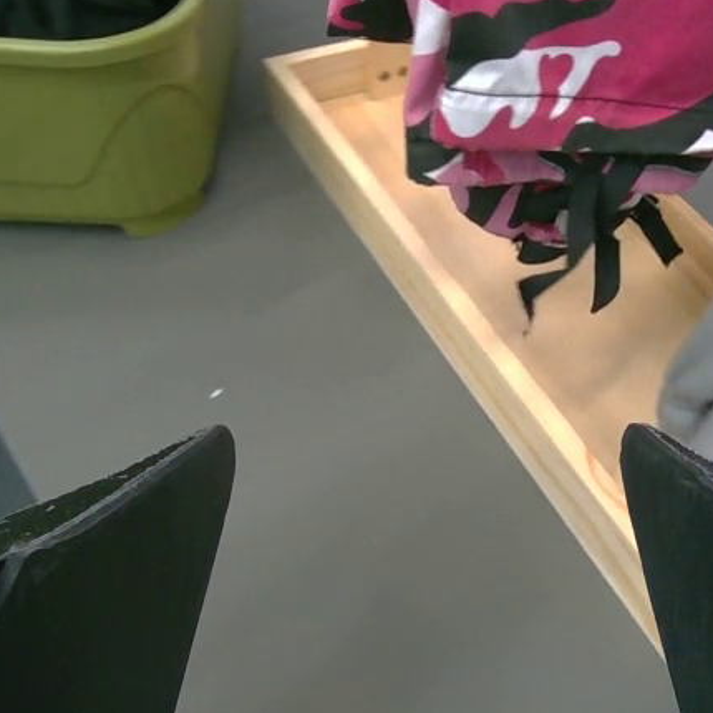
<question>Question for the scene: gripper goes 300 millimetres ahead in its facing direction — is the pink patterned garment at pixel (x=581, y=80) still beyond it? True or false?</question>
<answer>false</answer>
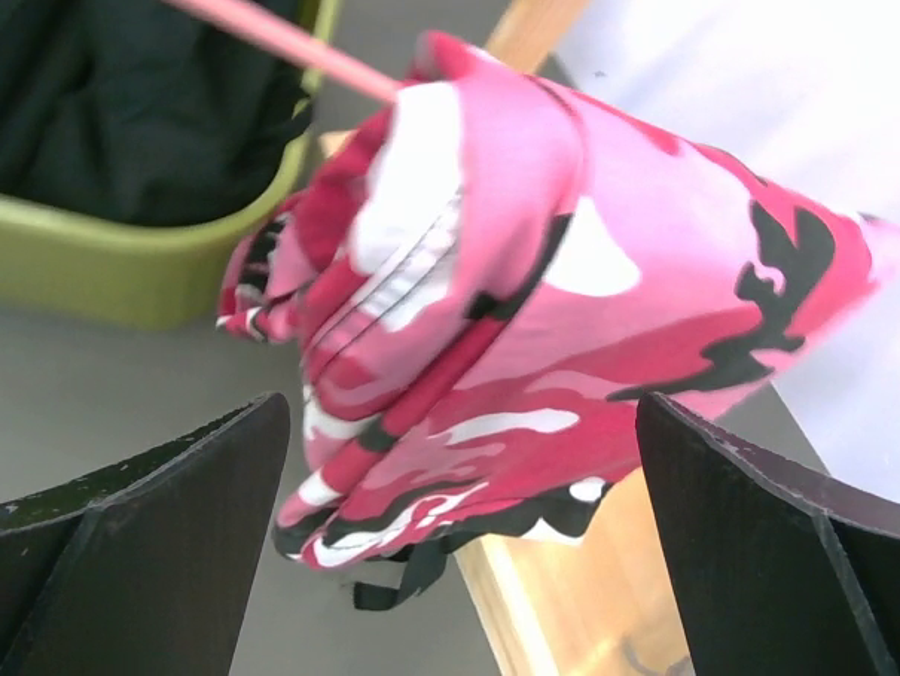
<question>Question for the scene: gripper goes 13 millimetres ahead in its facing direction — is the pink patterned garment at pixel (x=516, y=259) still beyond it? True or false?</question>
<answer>true</answer>
